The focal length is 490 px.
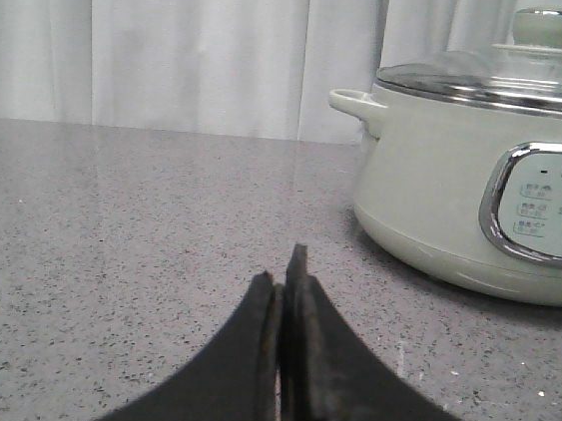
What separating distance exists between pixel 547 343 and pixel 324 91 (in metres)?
0.54

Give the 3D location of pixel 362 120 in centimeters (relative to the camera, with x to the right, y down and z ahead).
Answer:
(6.1, -6.7, 36.1)

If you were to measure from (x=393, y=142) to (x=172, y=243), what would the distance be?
0.608 feet

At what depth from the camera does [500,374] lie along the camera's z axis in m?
0.26

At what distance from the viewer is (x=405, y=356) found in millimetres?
273

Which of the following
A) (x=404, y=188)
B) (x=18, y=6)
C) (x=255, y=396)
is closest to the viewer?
(x=255, y=396)

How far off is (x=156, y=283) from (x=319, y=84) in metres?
0.51

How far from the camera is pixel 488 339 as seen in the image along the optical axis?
295mm

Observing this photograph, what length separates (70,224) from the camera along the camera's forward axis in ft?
1.33

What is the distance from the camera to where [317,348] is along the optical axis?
8.6 cm

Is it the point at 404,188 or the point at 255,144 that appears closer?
the point at 404,188

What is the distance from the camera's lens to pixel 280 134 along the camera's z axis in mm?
779

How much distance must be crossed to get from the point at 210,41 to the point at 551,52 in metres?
0.50

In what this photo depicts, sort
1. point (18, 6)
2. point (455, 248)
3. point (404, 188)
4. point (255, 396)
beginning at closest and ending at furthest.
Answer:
point (255, 396) < point (455, 248) < point (404, 188) < point (18, 6)

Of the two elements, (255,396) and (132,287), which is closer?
(255,396)

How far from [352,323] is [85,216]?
252 mm

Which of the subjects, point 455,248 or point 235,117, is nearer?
point 455,248

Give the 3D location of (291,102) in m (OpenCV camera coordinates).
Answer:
(0.017, -0.169, 0.757)

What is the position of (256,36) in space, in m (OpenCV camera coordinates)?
(-0.037, -0.257, 0.719)

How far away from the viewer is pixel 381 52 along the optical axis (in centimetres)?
72.9

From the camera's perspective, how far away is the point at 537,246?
0.29 meters

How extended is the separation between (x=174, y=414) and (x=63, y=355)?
221mm

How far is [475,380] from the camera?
0.26 meters
